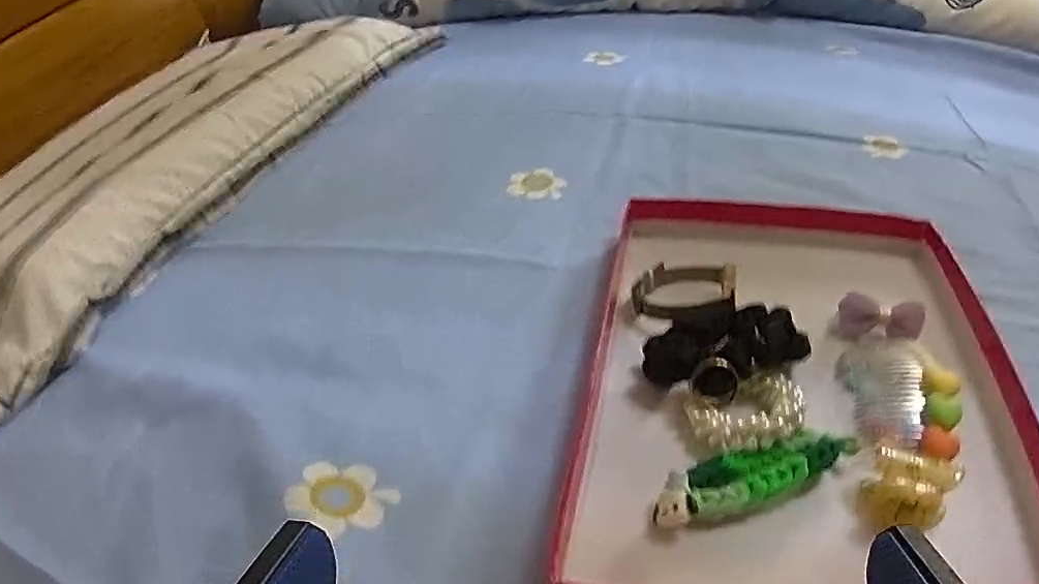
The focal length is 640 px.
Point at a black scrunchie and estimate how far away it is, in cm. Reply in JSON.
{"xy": [754, 340], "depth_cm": 30.0}
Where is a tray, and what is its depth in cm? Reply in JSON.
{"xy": [788, 569], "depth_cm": 23.4}
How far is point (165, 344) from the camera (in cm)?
34.9
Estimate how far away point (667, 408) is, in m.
0.304
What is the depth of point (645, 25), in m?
0.814
